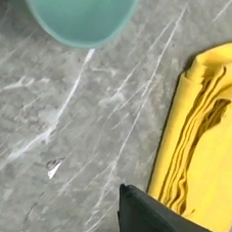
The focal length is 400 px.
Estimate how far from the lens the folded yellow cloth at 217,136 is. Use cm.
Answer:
Around 50.4 centimeters.
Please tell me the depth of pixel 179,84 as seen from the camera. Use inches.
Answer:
Pixel 179,84 sits about 17.7 inches away.
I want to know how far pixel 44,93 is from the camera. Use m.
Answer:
Depth: 0.301 meters.
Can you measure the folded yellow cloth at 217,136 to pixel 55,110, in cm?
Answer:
Looks like 25.1 centimeters.
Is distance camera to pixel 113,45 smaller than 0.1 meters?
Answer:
nope
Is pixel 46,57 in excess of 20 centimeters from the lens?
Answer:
yep
